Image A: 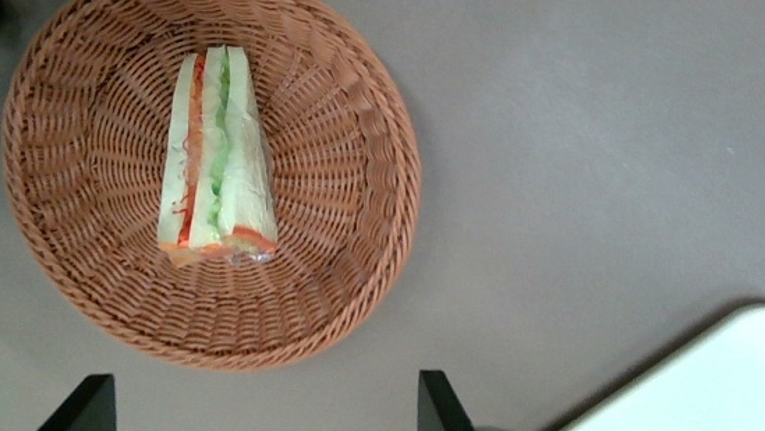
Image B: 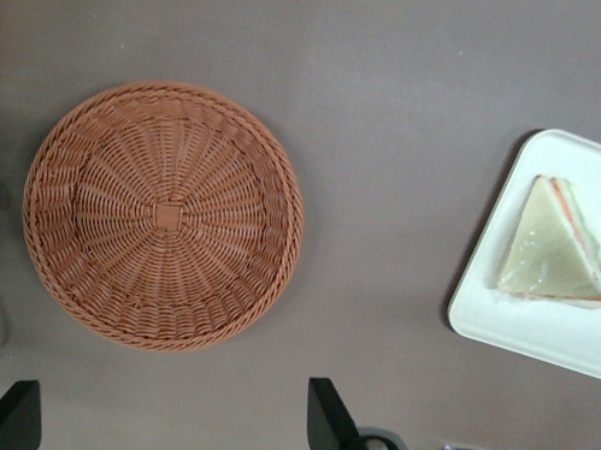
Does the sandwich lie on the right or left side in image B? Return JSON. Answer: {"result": "right"}
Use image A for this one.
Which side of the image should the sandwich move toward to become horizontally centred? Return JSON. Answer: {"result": "right"}
